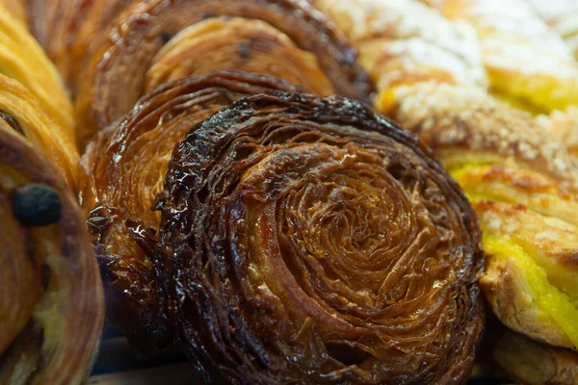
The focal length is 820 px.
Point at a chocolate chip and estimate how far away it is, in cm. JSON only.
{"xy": [36, 205], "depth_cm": 21.1}
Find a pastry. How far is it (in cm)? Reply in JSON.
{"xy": [138, 188], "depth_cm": 27.5}
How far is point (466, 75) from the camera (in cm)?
35.7
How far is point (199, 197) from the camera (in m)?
0.251
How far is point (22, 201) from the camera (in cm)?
21.1
